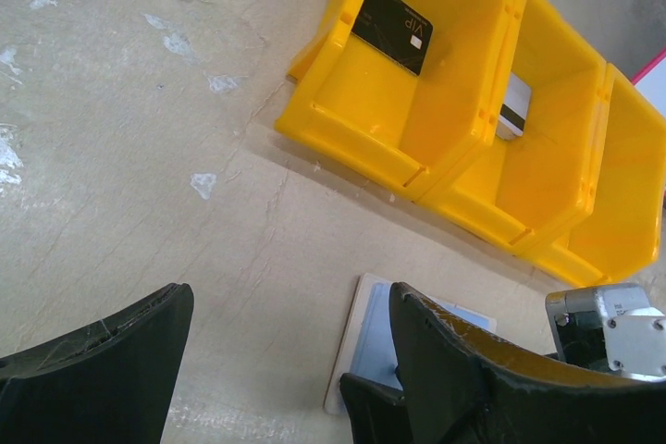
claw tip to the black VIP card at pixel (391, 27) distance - 0.270 m.
